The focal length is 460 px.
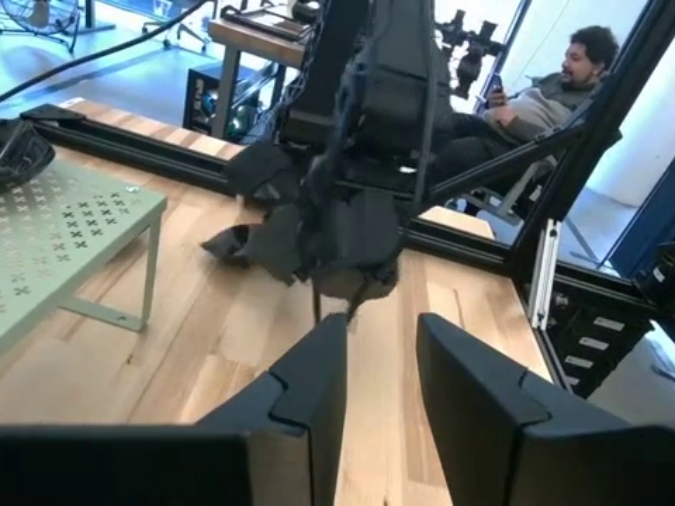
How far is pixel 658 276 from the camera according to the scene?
68.6 cm

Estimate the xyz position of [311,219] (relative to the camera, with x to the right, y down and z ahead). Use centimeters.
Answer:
(-2.0, -2.5, 35.2)

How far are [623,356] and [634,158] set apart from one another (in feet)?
11.289

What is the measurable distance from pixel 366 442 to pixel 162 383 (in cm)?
17.3

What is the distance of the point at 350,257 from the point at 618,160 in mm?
3993

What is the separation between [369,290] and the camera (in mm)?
339

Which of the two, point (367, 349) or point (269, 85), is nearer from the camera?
point (367, 349)

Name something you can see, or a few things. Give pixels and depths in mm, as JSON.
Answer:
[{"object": "seated person", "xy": [563, 96], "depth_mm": 2273}]

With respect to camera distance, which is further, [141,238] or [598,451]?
[141,238]

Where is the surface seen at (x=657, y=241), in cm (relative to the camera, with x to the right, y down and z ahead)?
(182.1, -6.8, 254.4)

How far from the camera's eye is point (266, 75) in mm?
2949

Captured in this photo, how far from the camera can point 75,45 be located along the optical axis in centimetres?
361.7

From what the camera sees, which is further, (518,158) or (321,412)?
(518,158)

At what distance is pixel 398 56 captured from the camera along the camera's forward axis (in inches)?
11.74

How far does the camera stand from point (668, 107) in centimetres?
327.7

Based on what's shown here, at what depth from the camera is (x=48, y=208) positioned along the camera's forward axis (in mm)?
292

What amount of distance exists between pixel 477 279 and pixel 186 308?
40.4 cm

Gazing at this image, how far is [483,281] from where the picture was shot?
2.136ft
